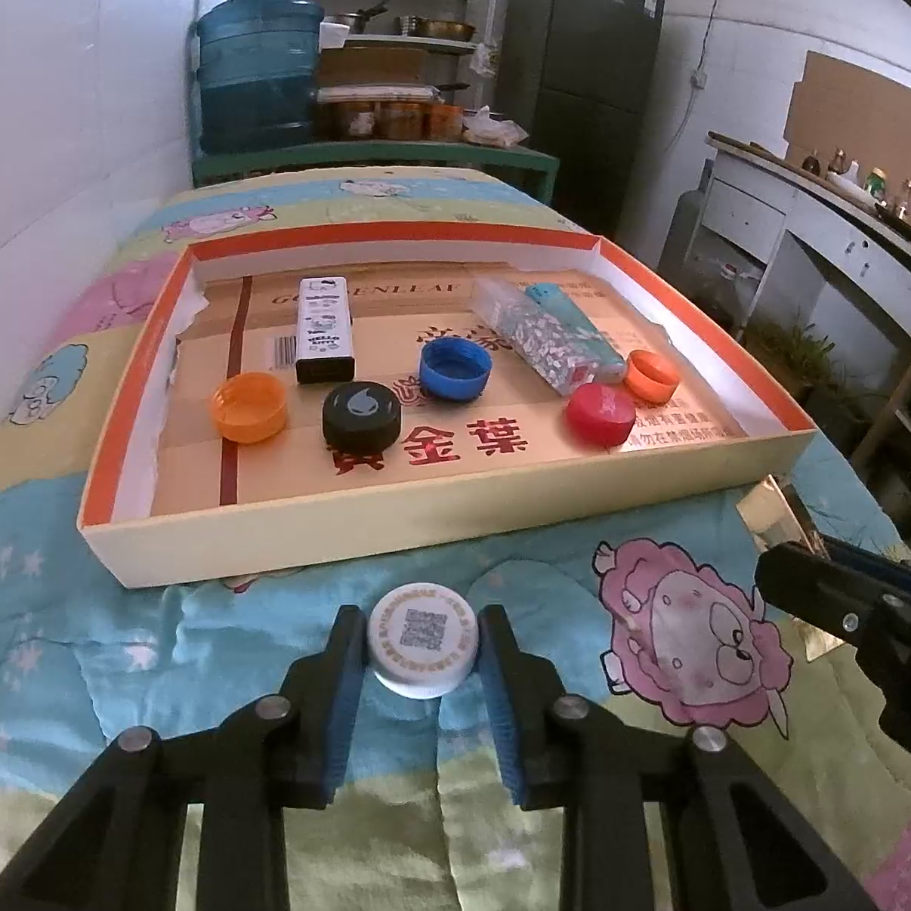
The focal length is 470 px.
Q: How much distance separates the camera from the orange-rimmed cardboard tray?
A) 11 centimeters B) 7 centimeters C) 5 centimeters
A: A)
Q: How much distance separates the camera from the black cap seen at (363, 419)?
A) 31 centimeters B) 16 centimeters
A: B)
Q: How much distance separates the camera from the pastel cartoon blanket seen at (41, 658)?
A) 21 centimeters B) 10 centimeters
A: B)
Q: How much distance separates the camera from the blue cap seen at (456, 368)?
A) 68 centimeters B) 20 centimeters C) 10 centimeters D) 36 centimeters
A: B)
Q: I'd like to know the width of the blue cap seen at (456, 368).
A) 1 centimeter B) 3 centimeters C) 2 centimeters
A: B)
Q: Can the hand, opened 6.4 centimeters, get around the black cap seen at (363, 419)?
A) No B) Yes
A: B)
